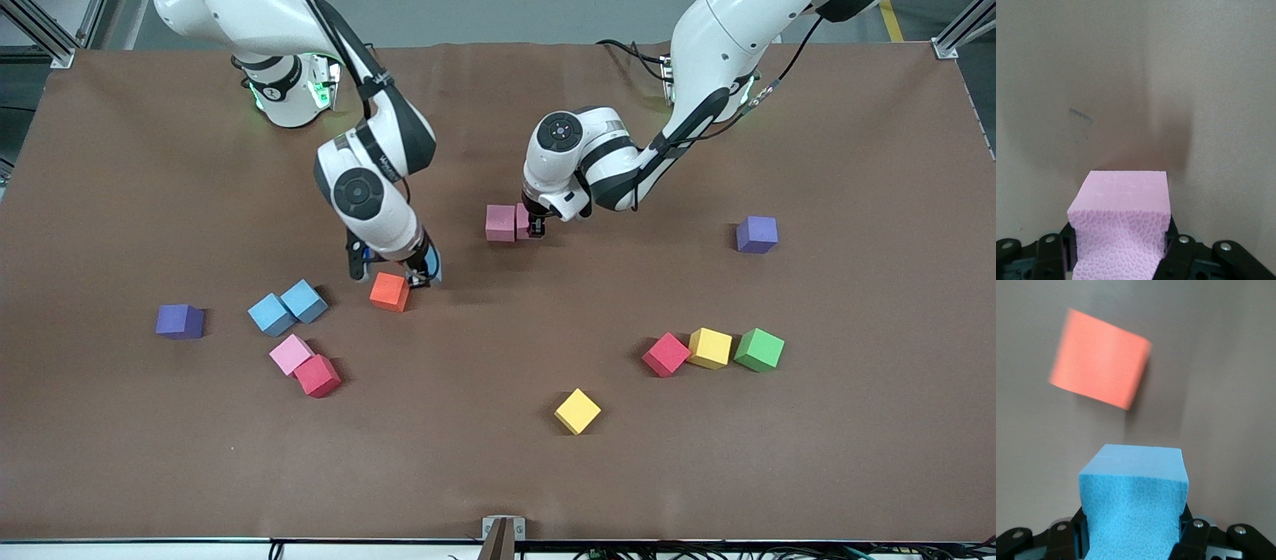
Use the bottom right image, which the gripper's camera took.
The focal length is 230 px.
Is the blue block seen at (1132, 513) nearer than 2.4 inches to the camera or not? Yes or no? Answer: no
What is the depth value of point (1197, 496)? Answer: 27.2 centimeters
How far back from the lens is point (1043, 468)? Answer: 25.7 centimeters
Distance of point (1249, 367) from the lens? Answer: 24.2 centimeters
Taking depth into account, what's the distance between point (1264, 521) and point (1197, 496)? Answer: 10.1 centimeters
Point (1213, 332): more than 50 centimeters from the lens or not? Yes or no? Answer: no
